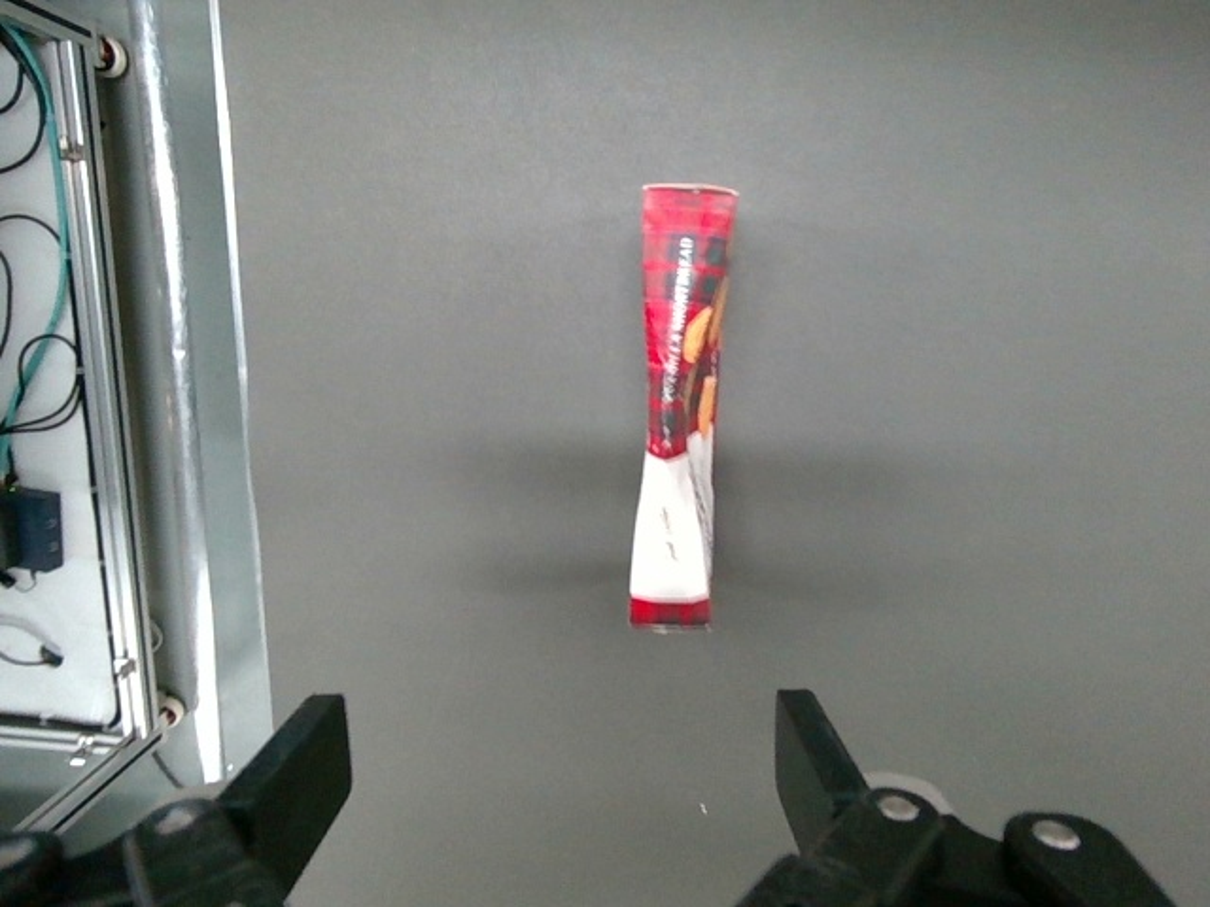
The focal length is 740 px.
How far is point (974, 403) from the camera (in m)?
0.430
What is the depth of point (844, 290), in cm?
42.0
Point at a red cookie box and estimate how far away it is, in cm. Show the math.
Position in the image: (681, 405)
Endpoints: (676, 623), (689, 183)
Apparent size = sqrt((689 - 676)^2 + (623 - 183)^2) = 440 px
Physical size: about 20.5 cm
Depth = focal length * physical size / apparent size = 740 * 20.5 / 440 = 34.5 cm
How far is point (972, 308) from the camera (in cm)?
41.7
